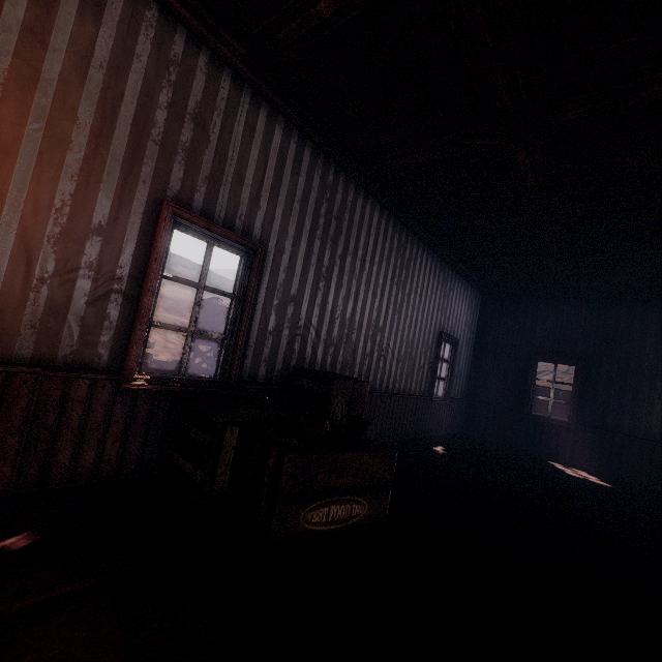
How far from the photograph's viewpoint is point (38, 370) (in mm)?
2234

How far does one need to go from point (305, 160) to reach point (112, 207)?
7.30ft

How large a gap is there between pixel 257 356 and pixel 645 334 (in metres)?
8.13

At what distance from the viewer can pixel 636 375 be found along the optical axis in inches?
272

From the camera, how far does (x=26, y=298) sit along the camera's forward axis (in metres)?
2.18

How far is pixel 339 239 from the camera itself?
4488mm

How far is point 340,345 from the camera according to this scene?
4.72 metres

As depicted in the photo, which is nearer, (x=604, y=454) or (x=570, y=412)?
(x=604, y=454)

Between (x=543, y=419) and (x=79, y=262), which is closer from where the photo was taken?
(x=79, y=262)

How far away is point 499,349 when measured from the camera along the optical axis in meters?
8.69

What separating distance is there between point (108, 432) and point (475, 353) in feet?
28.2

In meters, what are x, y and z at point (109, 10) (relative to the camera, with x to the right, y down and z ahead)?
(-1.59, -2.30, 2.37)

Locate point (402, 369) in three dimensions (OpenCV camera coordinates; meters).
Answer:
(1.34, 0.72, 6.18)

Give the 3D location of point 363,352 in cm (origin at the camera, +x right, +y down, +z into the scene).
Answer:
(51, 33, 516)

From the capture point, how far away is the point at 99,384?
2508 millimetres

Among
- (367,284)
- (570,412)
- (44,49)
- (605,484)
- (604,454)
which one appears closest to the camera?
(44,49)

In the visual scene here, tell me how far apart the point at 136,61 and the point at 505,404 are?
9171 millimetres

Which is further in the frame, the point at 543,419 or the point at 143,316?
the point at 543,419

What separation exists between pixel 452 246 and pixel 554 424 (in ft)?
15.7

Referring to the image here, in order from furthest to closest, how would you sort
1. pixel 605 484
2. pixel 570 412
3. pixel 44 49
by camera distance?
pixel 570 412 → pixel 605 484 → pixel 44 49

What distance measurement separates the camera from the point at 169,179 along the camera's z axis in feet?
9.12

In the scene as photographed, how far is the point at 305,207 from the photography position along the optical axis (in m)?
3.97

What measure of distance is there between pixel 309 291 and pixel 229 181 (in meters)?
1.52
